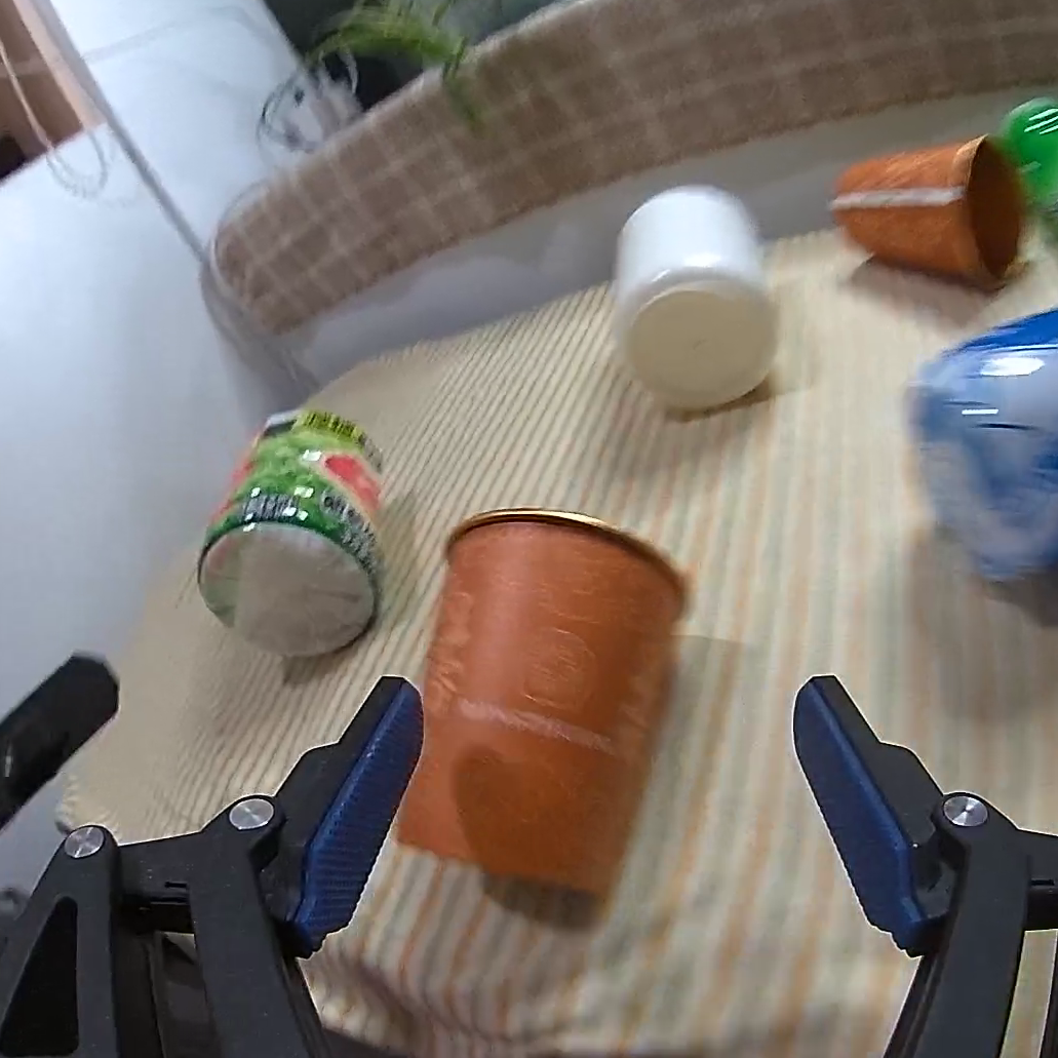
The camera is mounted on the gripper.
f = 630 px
If the white jar and the orange cup swapped places, would the white jar end up closer to the camera than it is now? yes
In a top-to-bottom list of what's in the photo, would the orange cup be placed ahead of the white jar? no
Starting at the middle of the photo, does the path to the white jar head towards or away from the left border? away from
If the white jar and the orange cup were slid sideways until both sat on one line of sight from the camera, which would block the view of the other, the white jar or the orange cup? the orange cup
